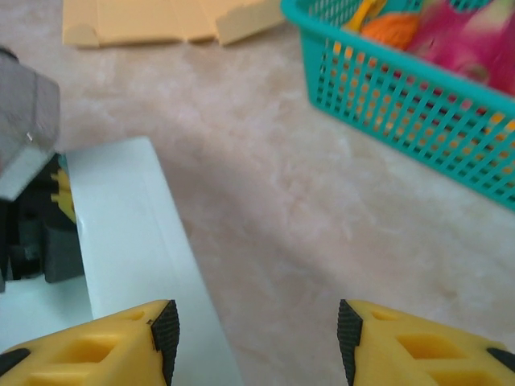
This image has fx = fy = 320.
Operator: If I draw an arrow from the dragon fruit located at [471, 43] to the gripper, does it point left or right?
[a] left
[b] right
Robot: [a]
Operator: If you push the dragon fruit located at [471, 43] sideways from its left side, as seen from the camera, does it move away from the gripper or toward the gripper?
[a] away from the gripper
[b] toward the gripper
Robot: [a]
